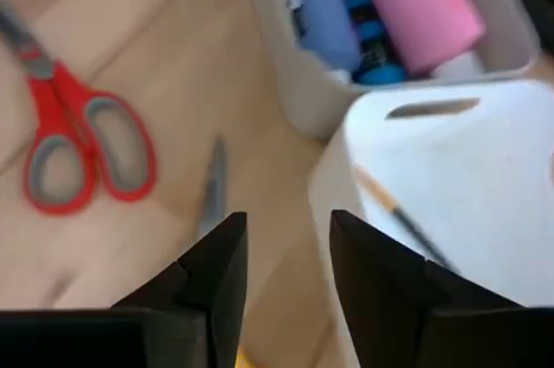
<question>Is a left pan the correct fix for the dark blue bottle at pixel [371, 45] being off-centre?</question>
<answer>no</answer>
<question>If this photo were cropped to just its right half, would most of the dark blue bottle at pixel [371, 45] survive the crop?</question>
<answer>yes</answer>
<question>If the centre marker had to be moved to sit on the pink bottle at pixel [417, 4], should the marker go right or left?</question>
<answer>right</answer>
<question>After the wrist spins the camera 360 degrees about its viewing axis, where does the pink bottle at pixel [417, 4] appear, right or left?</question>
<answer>right</answer>
